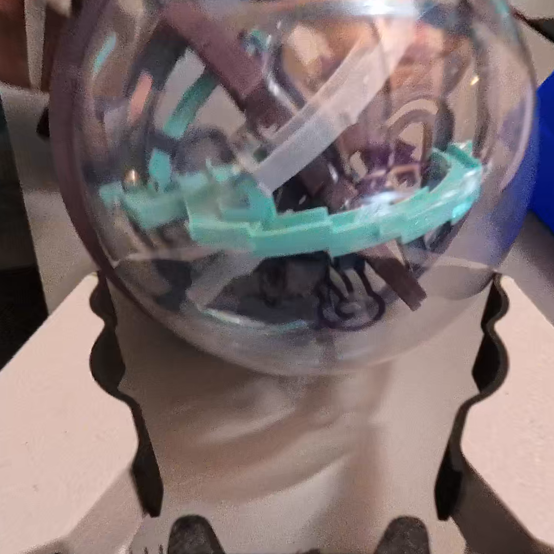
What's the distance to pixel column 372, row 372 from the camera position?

approx. 20.4cm

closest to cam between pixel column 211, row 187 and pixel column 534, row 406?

pixel column 534, row 406

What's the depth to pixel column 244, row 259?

approx. 10.8cm

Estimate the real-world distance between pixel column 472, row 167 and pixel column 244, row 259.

approx. 6.4cm

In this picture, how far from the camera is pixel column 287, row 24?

approx. 10.0cm

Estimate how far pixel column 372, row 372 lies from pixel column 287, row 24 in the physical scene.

approx. 15.6cm

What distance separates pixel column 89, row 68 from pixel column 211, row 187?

approx. 4.7cm

